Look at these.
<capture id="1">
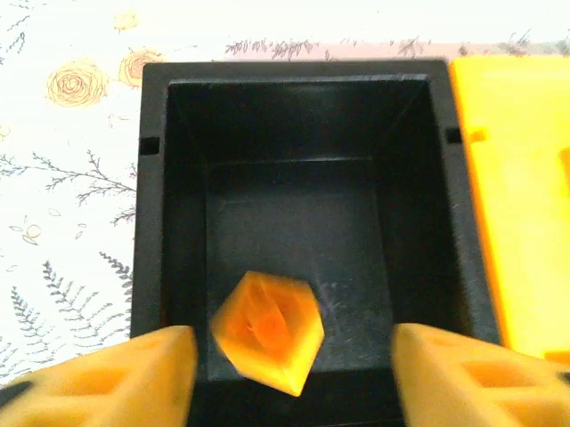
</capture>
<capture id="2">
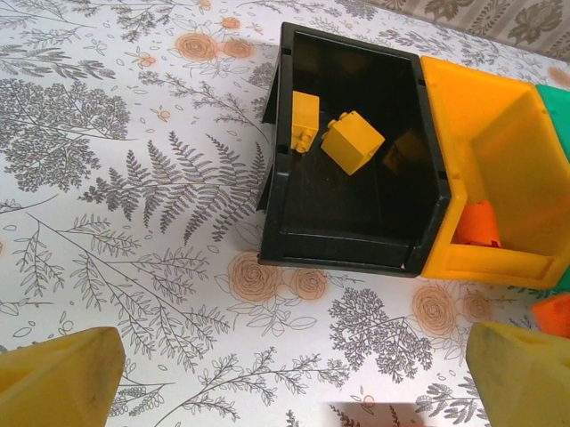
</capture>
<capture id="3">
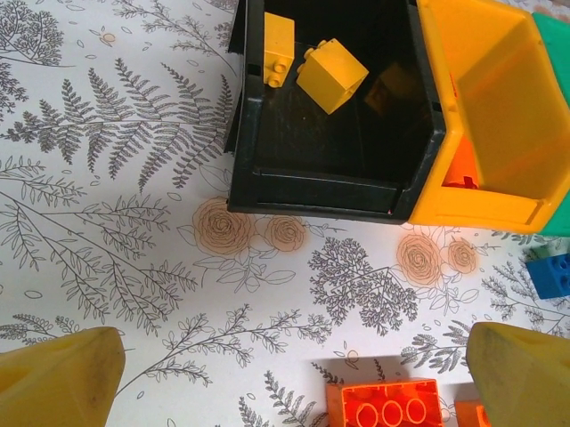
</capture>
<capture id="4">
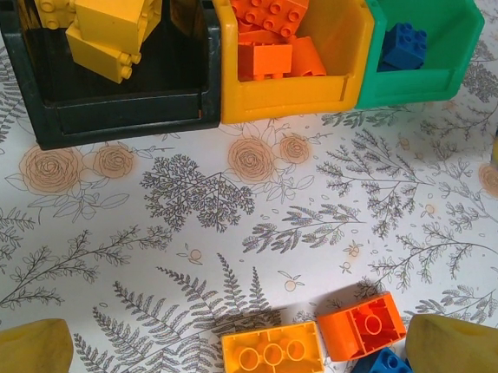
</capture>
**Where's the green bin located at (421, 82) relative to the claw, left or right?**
Right, I think.

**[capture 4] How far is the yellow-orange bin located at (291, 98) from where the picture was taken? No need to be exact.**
Looks like 26 cm.

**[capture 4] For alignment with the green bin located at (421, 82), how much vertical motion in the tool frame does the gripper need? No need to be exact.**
The green bin located at (421, 82) is 4 cm up.

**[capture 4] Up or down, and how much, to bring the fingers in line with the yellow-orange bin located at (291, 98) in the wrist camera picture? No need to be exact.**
Target offset 4 cm up.

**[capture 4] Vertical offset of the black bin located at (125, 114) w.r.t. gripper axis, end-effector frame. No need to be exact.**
Approximately 3 cm up.

